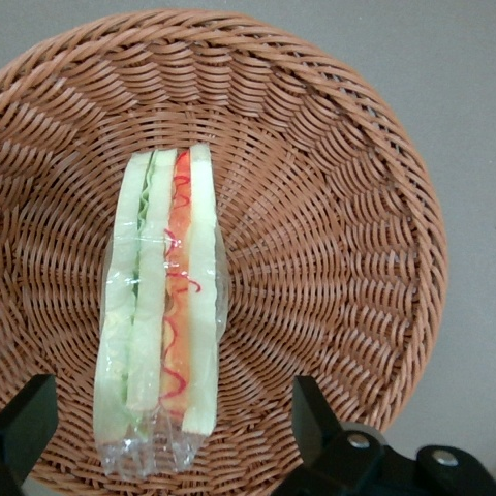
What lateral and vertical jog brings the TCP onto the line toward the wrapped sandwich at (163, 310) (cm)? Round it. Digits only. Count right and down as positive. [-1, -3]
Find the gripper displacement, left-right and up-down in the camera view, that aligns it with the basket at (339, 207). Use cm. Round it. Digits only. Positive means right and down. [+10, -7]
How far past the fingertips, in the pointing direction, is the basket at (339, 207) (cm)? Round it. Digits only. 10
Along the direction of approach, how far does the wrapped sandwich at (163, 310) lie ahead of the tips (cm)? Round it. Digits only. 1
